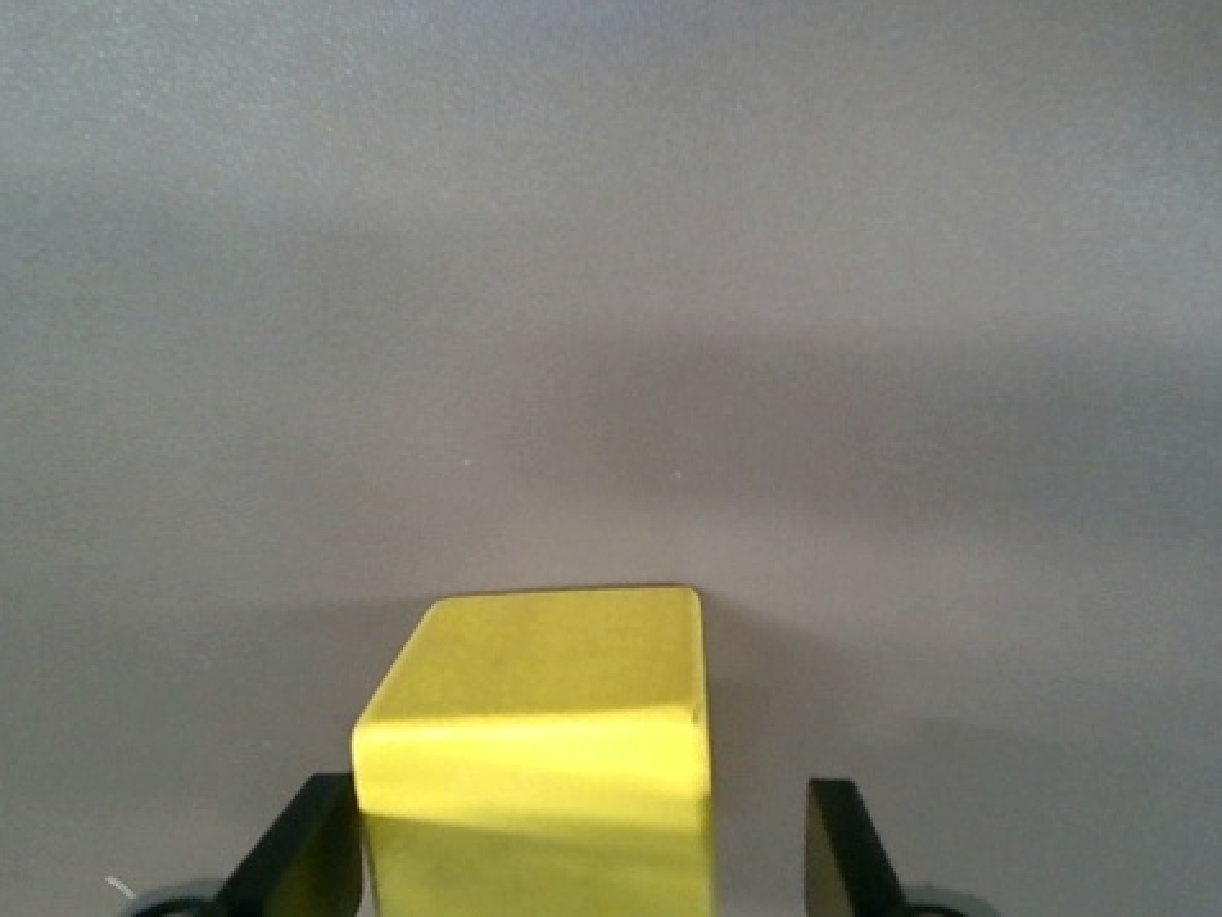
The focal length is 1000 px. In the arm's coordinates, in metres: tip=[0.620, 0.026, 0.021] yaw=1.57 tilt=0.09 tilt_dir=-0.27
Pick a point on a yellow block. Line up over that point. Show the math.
Yellow block: pixel (548, 833)
Where the gripper would land: (590, 823)
Error right in the image ≈ -0.004 m
Error up in the image ≈ 0.014 m
Image right, in the arm's axes = (cos(yaw), sin(yaw)) = (cos(1.57), sin(1.57)) = (0.001, 1.000)
Image up, in the arm's axes = (-sin(yaw), cos(yaw)) = (-1.000, 0.001)
Move = error right * image right + error up * image up = -0.004 * (0.001, 1.000) + 0.014 * (-1.000, 0.001) = (-0.014, -0.004) m
Goal = tip + move = (0.620, 0.026) + (-0.014, -0.004) = (0.606, 0.022) m
Distance to move = sqrt((-0.014)^2 + (-0.004)^2) = 0.015 m
Lined up to begin with (within 0.02 m)? 0.015 < 0.02, so yes
